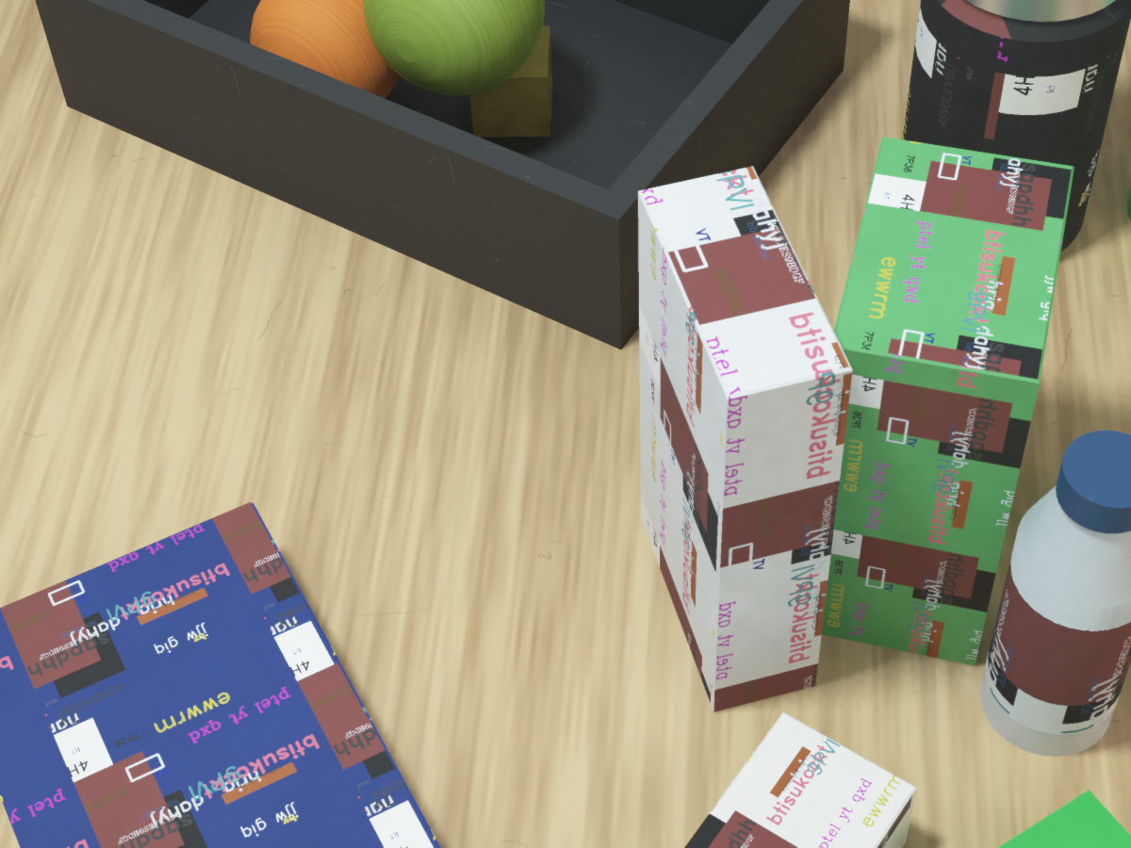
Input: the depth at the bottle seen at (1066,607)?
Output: around 624 mm
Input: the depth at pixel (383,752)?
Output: around 661 mm
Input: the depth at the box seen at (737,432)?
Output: around 586 mm
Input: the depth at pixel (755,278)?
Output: around 602 mm
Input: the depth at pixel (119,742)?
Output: around 667 mm
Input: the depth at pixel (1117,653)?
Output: around 645 mm
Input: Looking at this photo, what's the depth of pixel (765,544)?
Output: around 634 mm
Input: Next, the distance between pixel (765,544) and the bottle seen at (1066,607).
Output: around 96 mm
